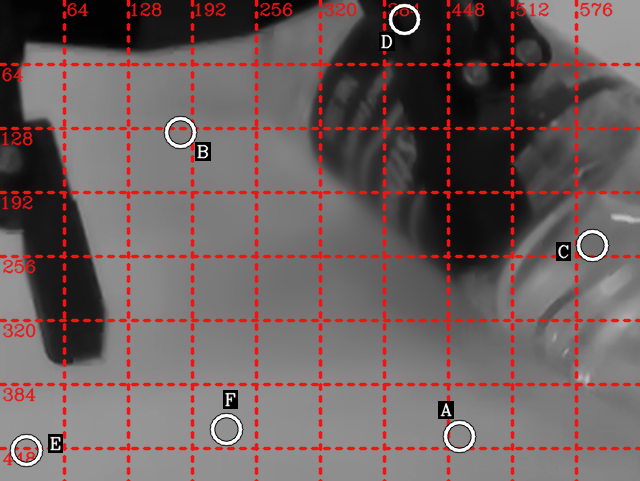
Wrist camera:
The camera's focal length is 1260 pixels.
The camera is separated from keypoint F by 286mm.
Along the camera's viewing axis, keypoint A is 281mm out.
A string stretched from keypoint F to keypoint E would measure 45mm.
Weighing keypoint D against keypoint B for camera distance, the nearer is keypoint D.
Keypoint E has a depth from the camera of 287mm.
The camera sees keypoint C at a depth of 250mm.
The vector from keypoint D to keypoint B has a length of 156mm.
